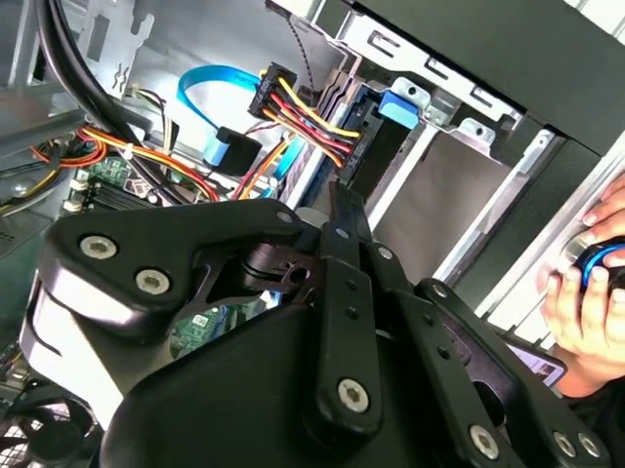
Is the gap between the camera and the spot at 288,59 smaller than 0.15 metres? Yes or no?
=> No
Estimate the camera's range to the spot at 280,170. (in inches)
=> Around 10.2 inches
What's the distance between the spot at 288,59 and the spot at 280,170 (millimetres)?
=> Around 101 millimetres
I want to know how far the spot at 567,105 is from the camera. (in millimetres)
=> Around 151 millimetres
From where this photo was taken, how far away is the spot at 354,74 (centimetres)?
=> Around 19.4 centimetres
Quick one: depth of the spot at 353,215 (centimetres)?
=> Around 14.1 centimetres
